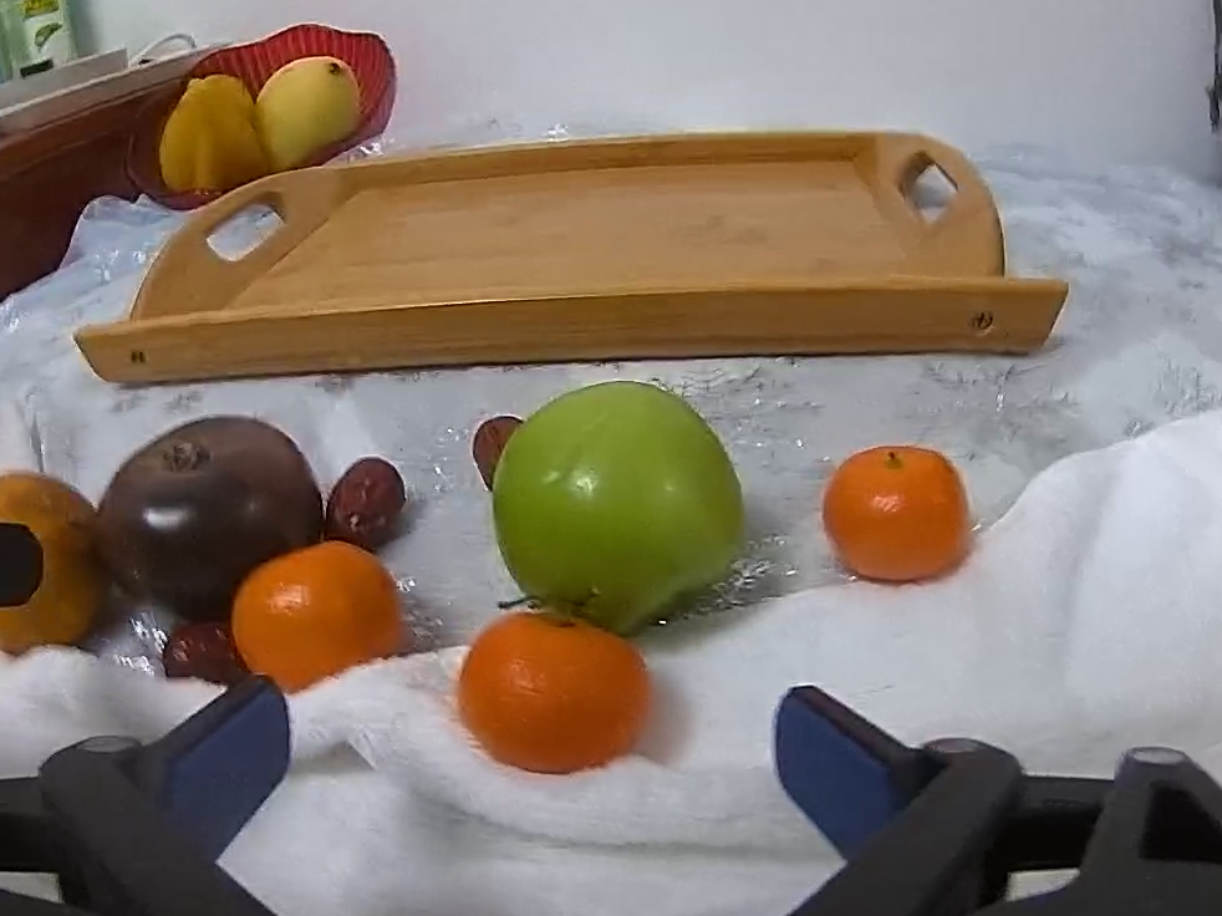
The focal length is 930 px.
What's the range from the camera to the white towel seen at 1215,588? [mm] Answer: Around 184 mm.
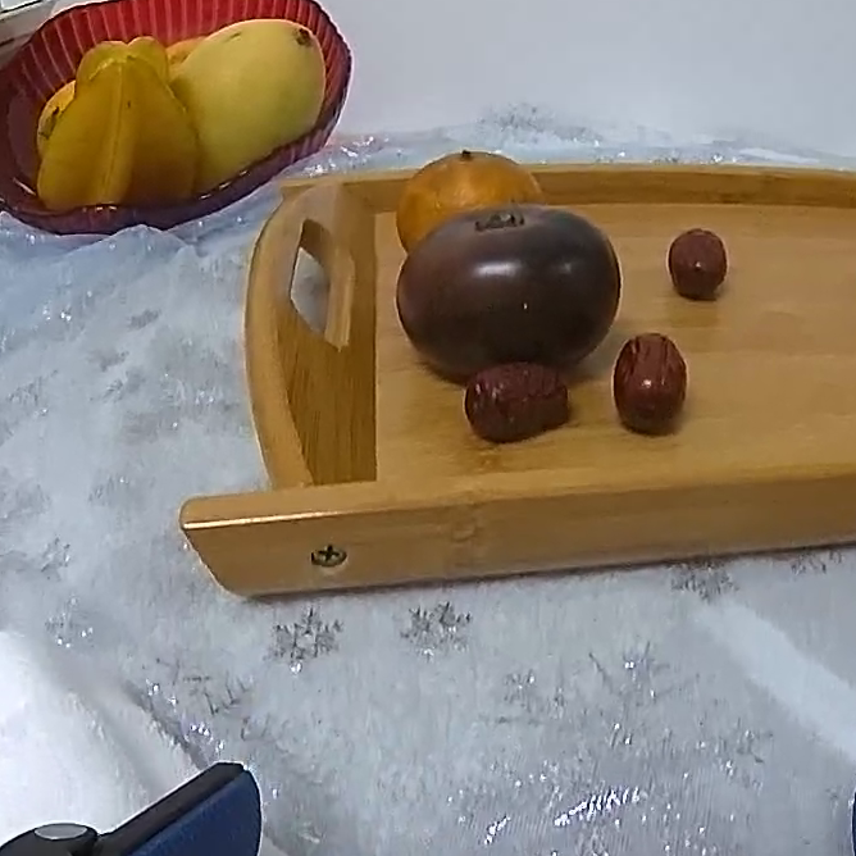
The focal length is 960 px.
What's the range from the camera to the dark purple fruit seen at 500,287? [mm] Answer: Around 252 mm.
